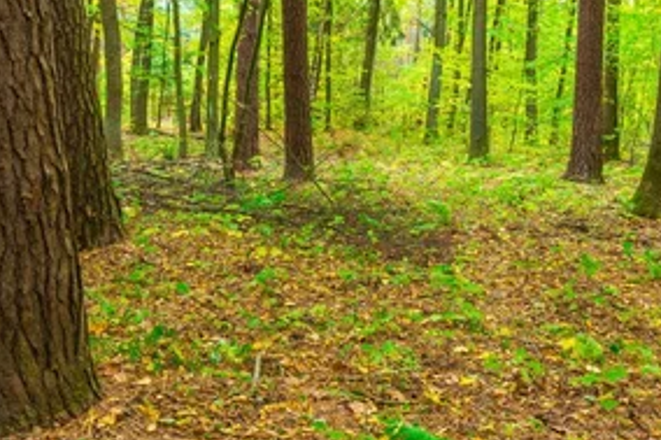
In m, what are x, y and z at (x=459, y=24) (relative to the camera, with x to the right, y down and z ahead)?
(3.72, -5.74, 22.64)

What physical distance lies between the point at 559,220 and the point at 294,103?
3.61m

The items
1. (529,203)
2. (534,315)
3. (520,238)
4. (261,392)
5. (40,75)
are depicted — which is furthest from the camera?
(529,203)

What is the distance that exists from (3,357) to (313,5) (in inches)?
714

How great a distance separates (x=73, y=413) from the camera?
3.94 metres

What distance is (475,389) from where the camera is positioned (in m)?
4.95

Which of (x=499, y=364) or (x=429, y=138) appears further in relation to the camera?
(x=429, y=138)

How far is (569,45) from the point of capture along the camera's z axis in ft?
61.6

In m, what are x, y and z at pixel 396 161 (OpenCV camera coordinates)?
(1.29, -1.16, 15.28)

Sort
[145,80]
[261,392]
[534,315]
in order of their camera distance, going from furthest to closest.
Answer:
1. [145,80]
2. [534,315]
3. [261,392]

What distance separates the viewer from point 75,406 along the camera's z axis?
397 centimetres

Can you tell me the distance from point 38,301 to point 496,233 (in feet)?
19.3

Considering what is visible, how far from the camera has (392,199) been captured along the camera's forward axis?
9934mm

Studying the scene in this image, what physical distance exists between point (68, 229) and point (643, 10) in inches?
668

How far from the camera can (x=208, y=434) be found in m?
4.05

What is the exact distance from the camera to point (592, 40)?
37.8 feet

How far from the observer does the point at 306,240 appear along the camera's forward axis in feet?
25.4

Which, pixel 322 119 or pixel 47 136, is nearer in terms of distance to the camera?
pixel 47 136

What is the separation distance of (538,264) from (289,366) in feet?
11.5

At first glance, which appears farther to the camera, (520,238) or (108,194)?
(520,238)

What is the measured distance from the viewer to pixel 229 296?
6092 millimetres

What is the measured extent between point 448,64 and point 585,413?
16.9m

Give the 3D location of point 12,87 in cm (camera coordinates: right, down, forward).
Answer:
(-158, -66, 356)
